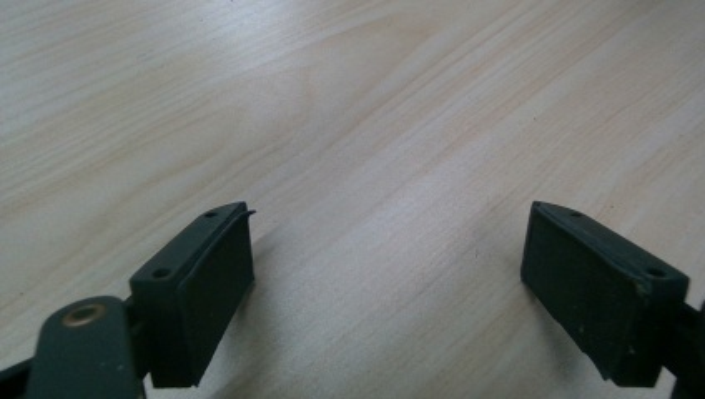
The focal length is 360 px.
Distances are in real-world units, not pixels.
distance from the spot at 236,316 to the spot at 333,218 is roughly 39 millimeters
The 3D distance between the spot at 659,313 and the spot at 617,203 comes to 65 millimeters.
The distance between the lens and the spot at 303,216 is 112 millimeters.
